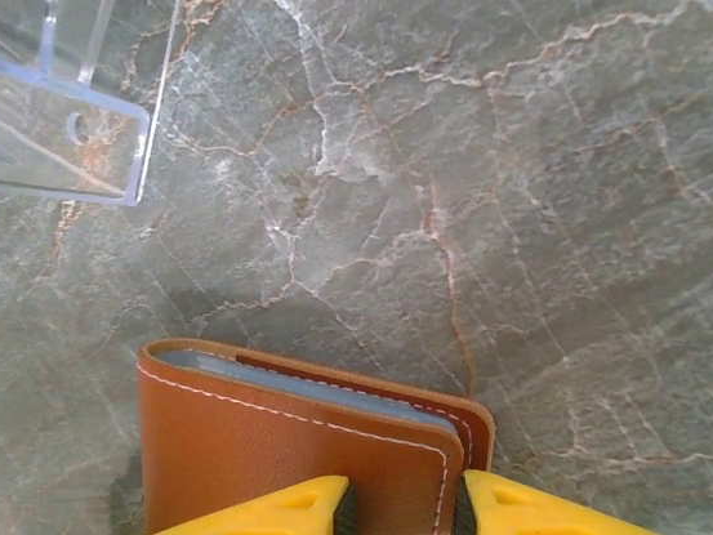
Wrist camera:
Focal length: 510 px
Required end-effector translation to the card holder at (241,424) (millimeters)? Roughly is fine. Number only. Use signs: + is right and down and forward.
[-32, -9, 9]
